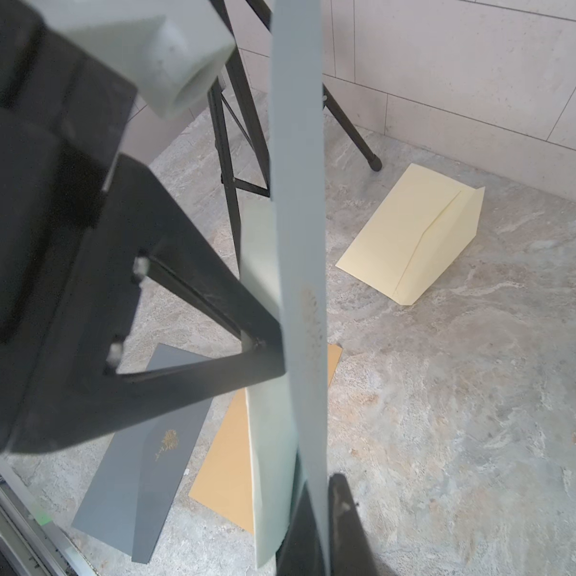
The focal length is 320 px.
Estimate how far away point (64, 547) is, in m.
0.375
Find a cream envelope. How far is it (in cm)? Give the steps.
Location: (421, 226)
Endpoints: (380, 205), (453, 259)
Span in pixels = √((453 - 380)² + (259 - 205)²) = 91 px
Actual span ≈ 13.8 cm
Distance = focal length · actual span / span in pixels = 320 · 13.8 / 91 = 48.5 cm
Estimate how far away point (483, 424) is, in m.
0.373
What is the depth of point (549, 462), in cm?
34.9
